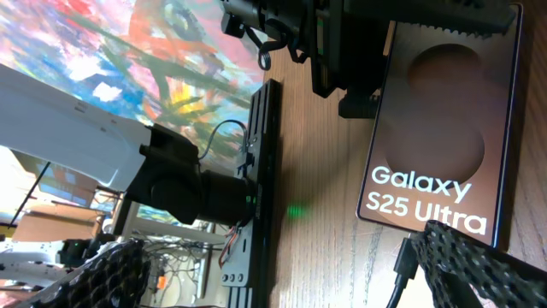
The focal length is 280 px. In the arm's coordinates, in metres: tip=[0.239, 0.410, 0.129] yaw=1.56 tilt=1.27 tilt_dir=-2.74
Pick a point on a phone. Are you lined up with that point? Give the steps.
Phone: at (445, 77)
Going straight down, the gripper lands at: (456, 297)
Offset right in the picture ≈ 0.055 m, ignoring height (the point only appears left of the landing spot because of the viewpoint)
Offset up in the picture ≈ 0.124 m
Picture right, in the arm's axes = (cos(yaw), sin(yaw)) = (cos(1.56), sin(1.56)) = (0.011, 1.000)
Picture up, in the arm's axes = (-sin(yaw), cos(yaw)) = (-1.000, 0.011)
Move = offset right * picture right + offset up * picture up = 0.055 * (0.011, 1.000) + 0.124 * (-1.000, 0.011) = (-0.123, 0.056) m
New position = tip + move = (0.239, 0.410) + (-0.123, 0.056) = (0.116, 0.466) m
Length of the move = sqrt((-0.123)^2 + 0.056^2) = 0.135 m
Lined up (within 0.02 m)? 0.135 >= 0.02, so no
